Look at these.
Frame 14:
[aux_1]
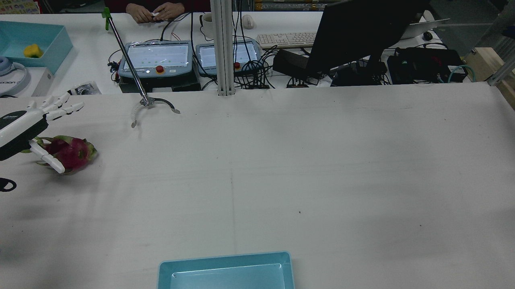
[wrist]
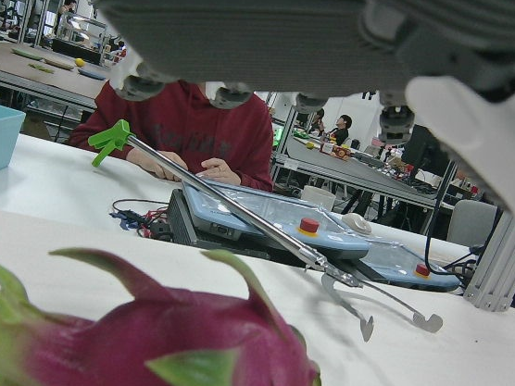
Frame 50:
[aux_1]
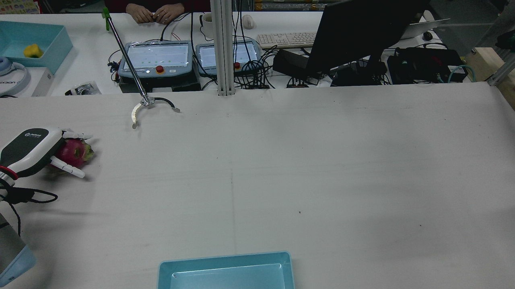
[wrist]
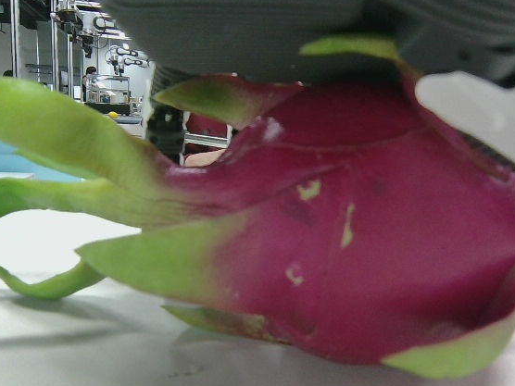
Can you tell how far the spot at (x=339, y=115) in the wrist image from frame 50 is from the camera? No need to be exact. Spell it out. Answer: Four inches
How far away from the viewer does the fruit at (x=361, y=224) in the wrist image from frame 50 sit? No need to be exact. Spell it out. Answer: Four inches
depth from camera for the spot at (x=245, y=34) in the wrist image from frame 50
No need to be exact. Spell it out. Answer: Three inches
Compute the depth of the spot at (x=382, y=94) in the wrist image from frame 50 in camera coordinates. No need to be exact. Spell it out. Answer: Four inches
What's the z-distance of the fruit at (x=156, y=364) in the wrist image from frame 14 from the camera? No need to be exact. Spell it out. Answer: Six inches
